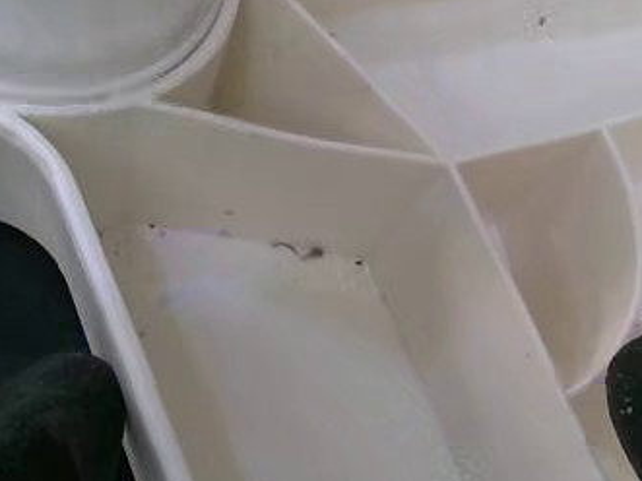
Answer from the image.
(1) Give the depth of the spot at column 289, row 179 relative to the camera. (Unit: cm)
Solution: 13.3cm
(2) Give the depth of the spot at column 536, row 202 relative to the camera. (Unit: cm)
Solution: 14.8cm
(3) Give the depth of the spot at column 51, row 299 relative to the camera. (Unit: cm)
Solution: 13.0cm
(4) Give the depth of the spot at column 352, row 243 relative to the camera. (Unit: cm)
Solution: 14.8cm
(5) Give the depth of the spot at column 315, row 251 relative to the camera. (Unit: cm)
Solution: 14.9cm
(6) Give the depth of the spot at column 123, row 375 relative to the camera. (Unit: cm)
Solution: 10.8cm
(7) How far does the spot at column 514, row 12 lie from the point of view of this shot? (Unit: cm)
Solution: 20.5cm
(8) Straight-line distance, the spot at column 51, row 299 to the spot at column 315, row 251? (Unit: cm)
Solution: 4.9cm
